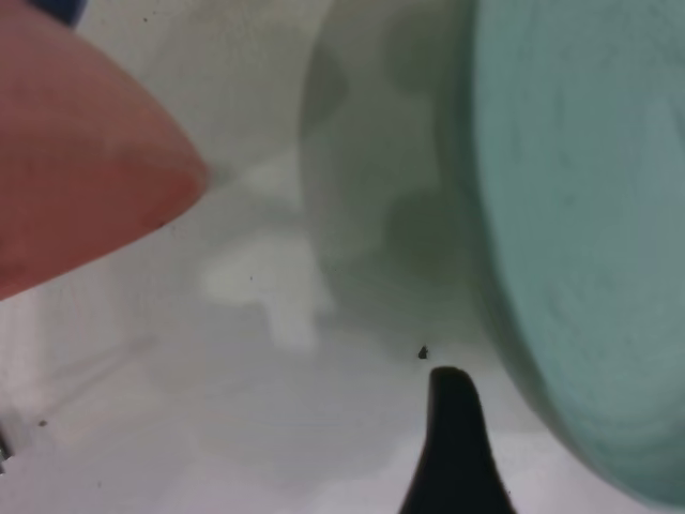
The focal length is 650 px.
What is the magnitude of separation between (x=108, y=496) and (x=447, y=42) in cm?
18.6

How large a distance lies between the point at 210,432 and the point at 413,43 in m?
0.147

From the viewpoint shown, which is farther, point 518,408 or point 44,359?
point 518,408

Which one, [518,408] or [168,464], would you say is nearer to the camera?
[168,464]

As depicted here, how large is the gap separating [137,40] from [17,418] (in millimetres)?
113

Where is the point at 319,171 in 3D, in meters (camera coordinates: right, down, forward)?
(-0.010, -0.031, 0.217)

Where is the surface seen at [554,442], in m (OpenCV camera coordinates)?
(0.080, 0.070, 0.259)

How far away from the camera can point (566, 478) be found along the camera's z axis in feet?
0.859

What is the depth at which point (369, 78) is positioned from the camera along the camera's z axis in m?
0.223

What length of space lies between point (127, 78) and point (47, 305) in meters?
0.069

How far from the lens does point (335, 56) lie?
0.218 metres

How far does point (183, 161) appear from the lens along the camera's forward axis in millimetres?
195

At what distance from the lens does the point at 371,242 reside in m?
0.225

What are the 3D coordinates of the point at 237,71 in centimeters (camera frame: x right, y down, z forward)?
(-3.5, -6.1, 20.6)

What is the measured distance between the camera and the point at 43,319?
0.186 m

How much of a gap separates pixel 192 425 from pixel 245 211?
0.069 m

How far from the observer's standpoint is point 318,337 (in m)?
0.219

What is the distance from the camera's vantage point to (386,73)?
226mm

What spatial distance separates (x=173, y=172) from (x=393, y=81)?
83 millimetres

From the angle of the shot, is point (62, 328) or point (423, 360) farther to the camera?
point (423, 360)

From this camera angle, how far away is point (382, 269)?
0.227 meters
